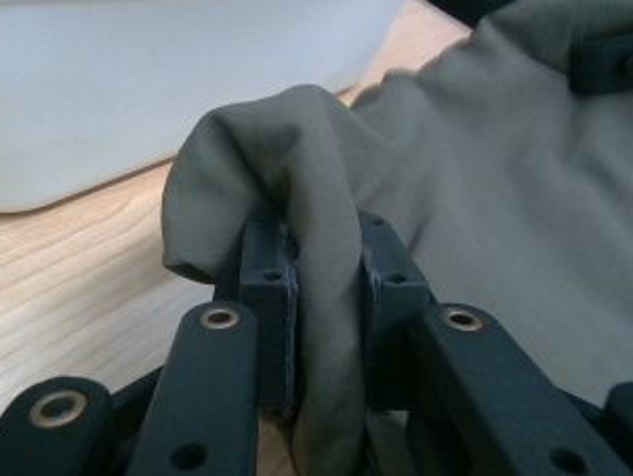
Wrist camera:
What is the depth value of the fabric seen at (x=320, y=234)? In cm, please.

~8.6 centimetres

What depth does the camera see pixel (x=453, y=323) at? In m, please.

~0.073 metres

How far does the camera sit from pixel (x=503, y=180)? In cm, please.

~21.3 centimetres

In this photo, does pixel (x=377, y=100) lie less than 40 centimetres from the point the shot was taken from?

yes

